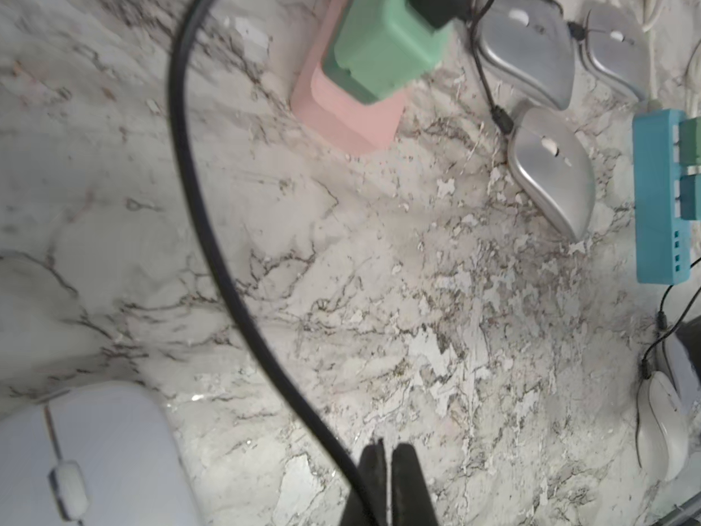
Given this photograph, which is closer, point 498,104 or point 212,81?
point 212,81

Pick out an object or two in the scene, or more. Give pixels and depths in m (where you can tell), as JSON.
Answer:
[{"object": "counter", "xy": [419, 339], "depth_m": 0.225}, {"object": "black cable", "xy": [203, 228]}, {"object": "green charger", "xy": [384, 39], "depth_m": 0.121}]

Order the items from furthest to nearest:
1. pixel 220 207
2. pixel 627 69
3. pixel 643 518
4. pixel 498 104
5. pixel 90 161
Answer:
pixel 643 518 > pixel 627 69 > pixel 498 104 > pixel 220 207 > pixel 90 161

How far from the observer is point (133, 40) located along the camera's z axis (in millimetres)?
145

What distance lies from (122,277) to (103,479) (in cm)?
6.2

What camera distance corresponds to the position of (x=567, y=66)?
0.28m

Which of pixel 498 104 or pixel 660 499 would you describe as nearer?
pixel 498 104

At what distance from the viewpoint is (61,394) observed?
13.6 cm

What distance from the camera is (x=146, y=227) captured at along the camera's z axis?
5.91 inches

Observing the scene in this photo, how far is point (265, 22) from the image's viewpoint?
0.17m

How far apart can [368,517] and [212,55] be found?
163 millimetres

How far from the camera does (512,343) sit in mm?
273

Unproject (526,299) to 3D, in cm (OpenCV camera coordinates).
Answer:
(13.5, 2.6, 28.1)

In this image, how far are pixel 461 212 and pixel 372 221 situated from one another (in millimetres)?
70

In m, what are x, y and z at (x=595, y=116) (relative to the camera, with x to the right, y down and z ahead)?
(0.226, -0.126, 0.327)

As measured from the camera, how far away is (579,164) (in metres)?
0.29

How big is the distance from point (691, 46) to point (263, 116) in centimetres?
60.6

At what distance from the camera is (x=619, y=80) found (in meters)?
0.33
